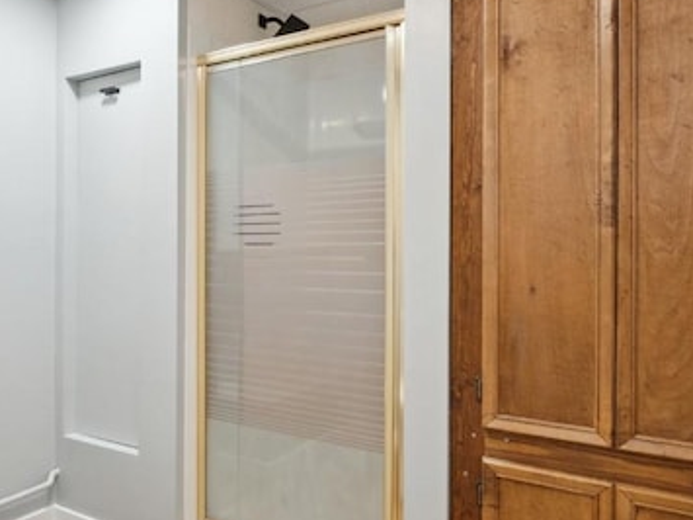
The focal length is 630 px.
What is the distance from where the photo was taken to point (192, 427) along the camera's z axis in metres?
2.62

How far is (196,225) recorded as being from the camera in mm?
2612

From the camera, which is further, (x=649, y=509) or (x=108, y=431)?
(x=108, y=431)

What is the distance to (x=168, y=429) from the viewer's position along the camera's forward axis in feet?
8.31

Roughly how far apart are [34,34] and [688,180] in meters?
2.62

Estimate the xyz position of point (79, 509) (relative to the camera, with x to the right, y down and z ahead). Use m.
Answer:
(-1.24, 1.16, 2.78)

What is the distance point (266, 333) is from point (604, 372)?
47.9 inches

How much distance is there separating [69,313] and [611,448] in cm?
230

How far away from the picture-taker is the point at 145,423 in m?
2.59

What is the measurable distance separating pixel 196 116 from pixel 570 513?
77.5 inches

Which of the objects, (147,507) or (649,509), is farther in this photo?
(147,507)

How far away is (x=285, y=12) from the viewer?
318cm

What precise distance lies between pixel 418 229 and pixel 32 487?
2130mm

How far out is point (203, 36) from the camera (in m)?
2.68

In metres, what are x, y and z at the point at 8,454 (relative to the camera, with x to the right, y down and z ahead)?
(-1.50, 0.86, 2.62)

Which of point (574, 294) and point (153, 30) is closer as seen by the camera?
point (574, 294)

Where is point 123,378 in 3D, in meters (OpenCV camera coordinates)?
(-1.00, 0.53, 2.72)

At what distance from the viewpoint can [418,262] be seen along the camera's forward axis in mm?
2050

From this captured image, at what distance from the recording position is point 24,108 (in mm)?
2672

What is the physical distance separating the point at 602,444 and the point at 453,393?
41 cm

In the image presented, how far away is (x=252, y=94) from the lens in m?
2.53
